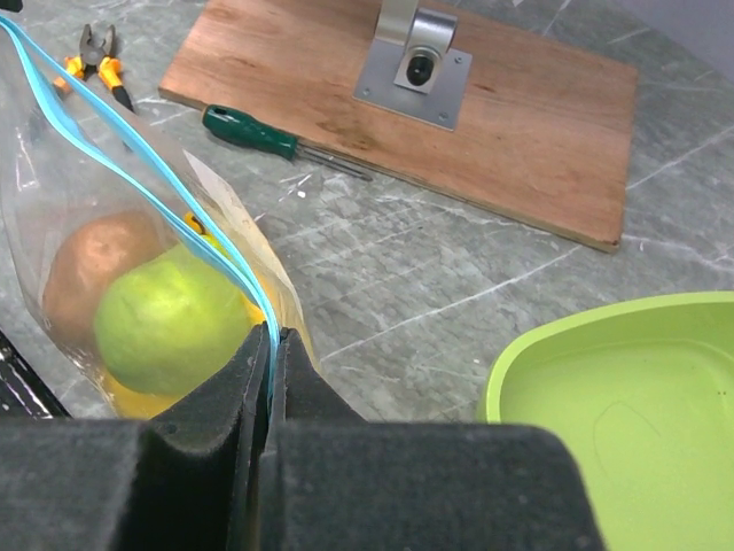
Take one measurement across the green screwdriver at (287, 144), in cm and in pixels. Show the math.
Physical size ~ 14.5 cm
Endpoints: (203, 116), (357, 168)
Apparent size = sqrt((357 - 203)**2 + (168 - 116)**2) = 163 px
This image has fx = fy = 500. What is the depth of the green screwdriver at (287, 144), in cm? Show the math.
Distance = focal length * physical size / apparent size = 500 * 14.5 / 163 = 44.5 cm
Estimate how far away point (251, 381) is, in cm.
9.8
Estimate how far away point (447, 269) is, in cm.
42.5
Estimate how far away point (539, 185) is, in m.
0.451
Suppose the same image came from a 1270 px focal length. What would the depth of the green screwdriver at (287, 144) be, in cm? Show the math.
Distance = focal length * physical size / apparent size = 1270 * 14.5 / 163 = 113.0 cm
